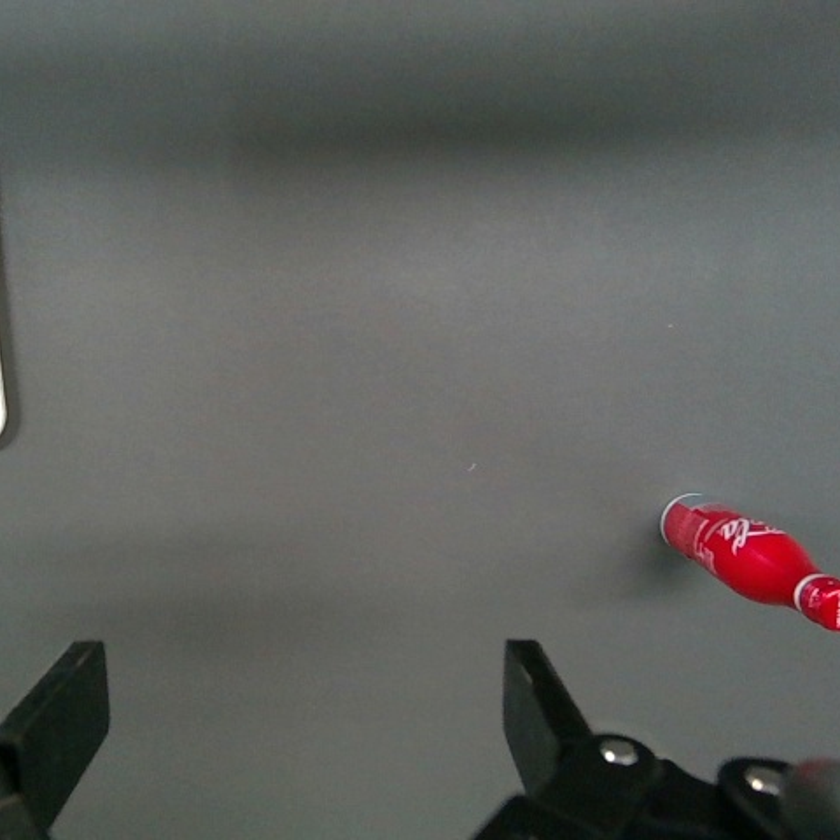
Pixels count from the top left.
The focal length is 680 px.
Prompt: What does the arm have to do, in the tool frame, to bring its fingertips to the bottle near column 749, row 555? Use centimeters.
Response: 27.6 to the right, 7.0 down, 27.7 forward

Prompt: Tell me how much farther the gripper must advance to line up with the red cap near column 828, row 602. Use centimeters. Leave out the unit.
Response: 21.2

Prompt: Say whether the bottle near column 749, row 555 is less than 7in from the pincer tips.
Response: no

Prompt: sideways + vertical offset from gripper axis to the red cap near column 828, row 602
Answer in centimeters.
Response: 28.2 to the right, 7.6 down

